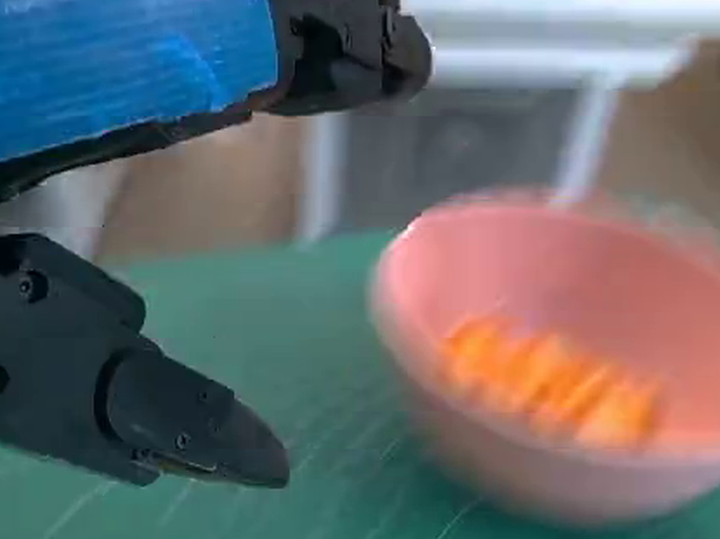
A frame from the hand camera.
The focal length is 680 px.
The estimated depth of the point at (21, 534) from the camera is 30cm.
The point at (188, 493) appears at a camera distance of 34cm.
The point at (188, 493) and the point at (21, 534) are 8cm apart.
The camera's distance to the point at (507, 354) comes out to 38cm.
The camera sees the point at (6, 456) at a depth of 34cm.
The distance of the point at (698, 375) from the point at (6, 456) is about 36cm.
